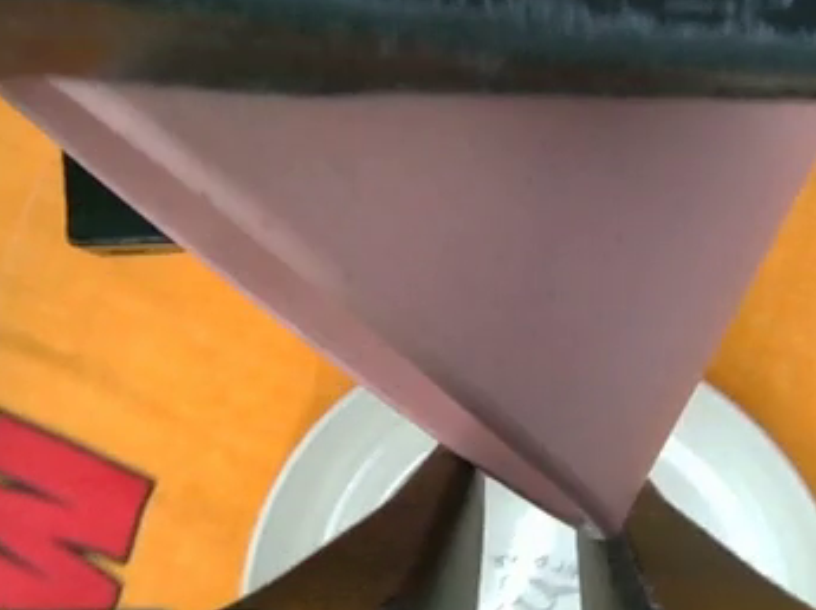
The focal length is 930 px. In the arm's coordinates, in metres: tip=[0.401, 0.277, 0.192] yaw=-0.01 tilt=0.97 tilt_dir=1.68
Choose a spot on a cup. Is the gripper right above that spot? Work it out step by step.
Cup: at (552, 287)
Spot straight below the gripper: (614, 421)
Offset right in the image ≈ 0.015 m (measured parallel to the ground, though from here the point appears left of the landing spot)
Offset up in the image ≈ 0.016 m
Image right, in the arm's axes = (cos(yaw), sin(yaw)) = (cos(-0.01), sin(-0.01)) = (1.000, -0.010)
Image up, in the arm's axes = (-sin(yaw), cos(yaw)) = (0.010, 1.000)
Move = offset right × image right + offset up × image up = 0.015 × (1.000, -0.010) + 0.016 × (0.010, 1.000) = (0.015, 0.016) m
New position = tip + move = (0.401, 0.277) + (0.015, 0.016) = (0.416, 0.293) m
Distance to move = √(0.015² + 0.016²) = 0.022 m
Lined up (within 0.02 m)? 0.022 ≥ 0.02, so no
